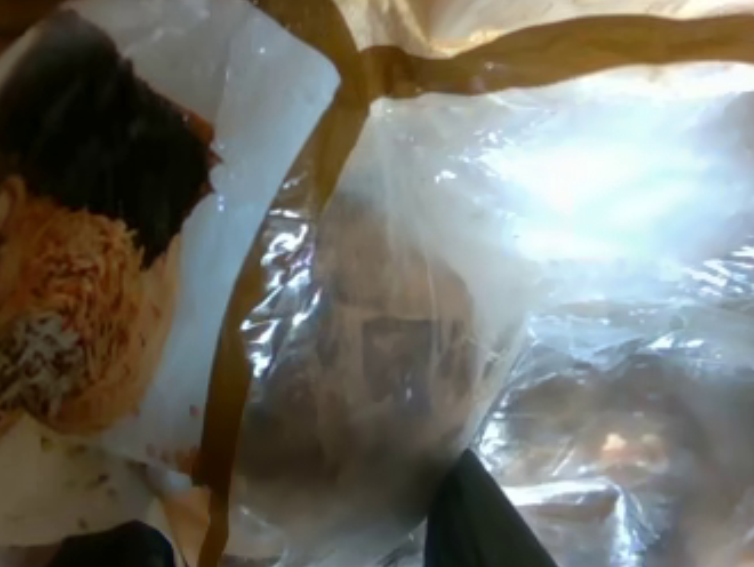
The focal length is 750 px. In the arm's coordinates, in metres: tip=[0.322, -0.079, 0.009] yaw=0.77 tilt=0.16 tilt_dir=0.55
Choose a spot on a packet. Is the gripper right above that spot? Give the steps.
Packet: pixel (359, 174)
Going straight down, the gripper lands at: (278, 492)
Error right in the picture ≈ 0.008 m
Error up in the picture ≈ 0.043 m
Picture right, in the arm's axes = (cos(yaw), sin(yaw)) = (cos(0.77), sin(0.77)) = (0.718, 0.696)
Picture up, in the arm's axes = (-sin(yaw), cos(yaw)) = (-0.696, 0.718)
Move = error right · picture right + error up · picture up = 0.008 · (0.718, 0.696) + 0.043 · (-0.696, 0.718) = (-0.024, 0.036) m
Goal = tip + move = (0.322, -0.079) + (-0.024, 0.036) = (0.298, -0.043) m
Length of the move = √((-0.024)² + 0.036²) = 0.043 m
Lined up (within 0.02 m)? 0.043 ≥ 0.02, so no
